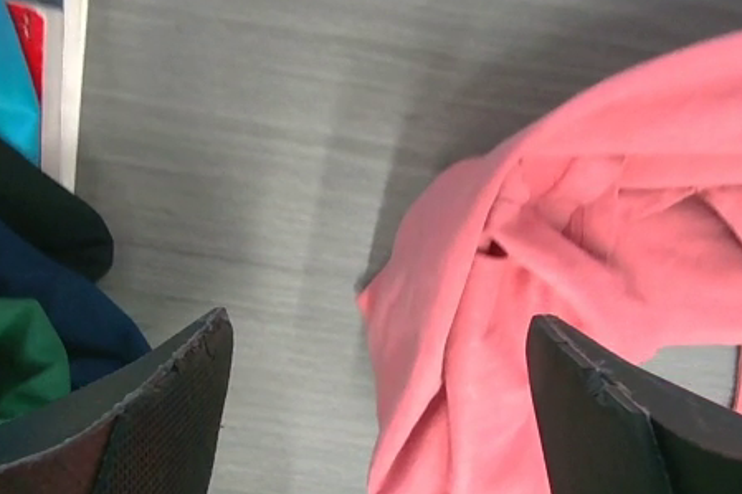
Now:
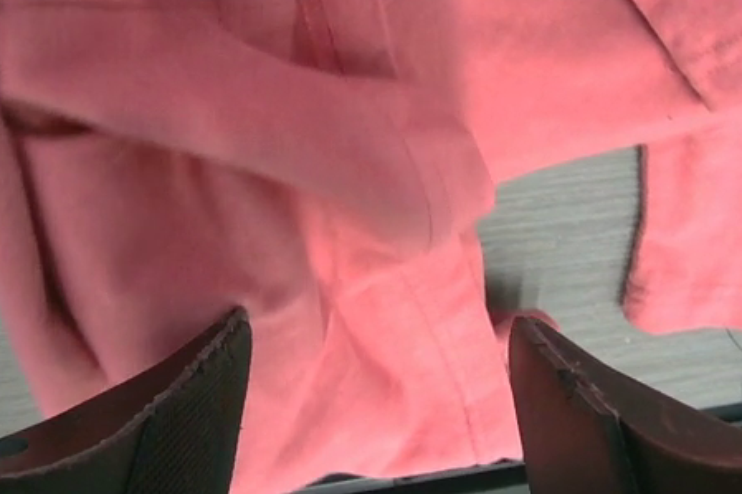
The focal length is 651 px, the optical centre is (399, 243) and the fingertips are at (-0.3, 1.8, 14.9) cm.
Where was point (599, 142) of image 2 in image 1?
[716, 335]
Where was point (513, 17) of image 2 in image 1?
[676, 248]
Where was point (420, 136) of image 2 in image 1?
[626, 299]
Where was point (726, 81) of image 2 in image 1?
out of view
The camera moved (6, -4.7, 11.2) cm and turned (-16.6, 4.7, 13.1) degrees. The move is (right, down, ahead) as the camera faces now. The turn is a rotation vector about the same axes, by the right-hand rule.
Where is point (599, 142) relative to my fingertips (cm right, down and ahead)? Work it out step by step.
In image 1: (716, 335)
Lens distortion: small
Without the rotation = (716, 335) rotated by (16.6, -4.7, -13.1) degrees = (648, 79)
Shift in y = 79 − 142 = -63 px
Pixels from centre = 79 − 243 = -164 px
Depth = (focal length × move down − pixels from centre × move ahead) / shift = (651 × (-4.7) − (-164) × 11.2) / (-63) = (-3059.7 − (-1836.8)) / (-63) = -1222.9 / (-63) = 19.4 cm
Right of the camera = (x − centre x) × depth / focal length = (599 − 399) × 19.4 / 651 = 6.0 cm
Down from the camera = (y − centre y) × depth / focal length = (142 − 243) × 19.4 / 651 = -3.0 cm
From the fingertips = (right, down, depth) − fingertips = (6.0, -3.0, 19.4) − (-0.3, 1.8, 14.9) = (6.3, -4.8, 4.5) cm
Between the fingers? no
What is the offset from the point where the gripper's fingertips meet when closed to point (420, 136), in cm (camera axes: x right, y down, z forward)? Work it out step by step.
In image 1: (626, 299)
Lens distortion: small
Without the rotation = (626, 299) rotated by (16.6, -4.7, -13.1) degrees = (558, 63)
Shift in x = 558 − 420 = 138 px
Pixels from centre = 558 − 399 = 159 px
Depth = (focal length × move right − pixels from centre × move ahead) / shift = (651 × 6 − 159 × 11.2) / 138 = (3906 − 1780.8) / 138 = 2125.2 / 138 = 15.4 cm
Right of the camera = (x − centre x) × depth / focal length = (420 − 399) × 15.4 / 651 = 0.5 cm
Down from the camera = (y − centre y) × depth / focal length = (136 − 243) × 15.4 / 651 = -2.5 cm
From the fingertips = (right, down, depth) − fingertips = (0.5, -2.5, 15.4) − (-0.3, 1.8, 14.9) = (0.8, -4.3, 0.5) cm
Between the fingers? no
